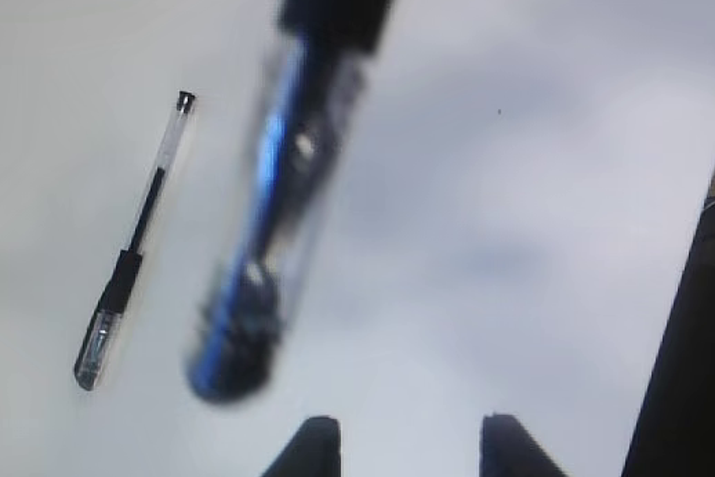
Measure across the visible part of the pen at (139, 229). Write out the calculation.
Real size: about 15.0 cm
Opposite edges: (80, 386), (192, 94)
Apparent size = sqrt((192 - 80)^2 + (386 - 94)^2) = 313 px
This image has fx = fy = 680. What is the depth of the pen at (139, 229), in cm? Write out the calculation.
Depth = focal length * real size / apparent size = 680 * 15.0 / 313 = 32.6 cm
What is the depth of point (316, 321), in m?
0.321
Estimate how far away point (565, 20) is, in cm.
32.7
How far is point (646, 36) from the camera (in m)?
0.323
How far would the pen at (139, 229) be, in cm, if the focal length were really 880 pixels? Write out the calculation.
Depth = focal length * real size / apparent size = 880 * 15.0 / 313 = 42.2 cm
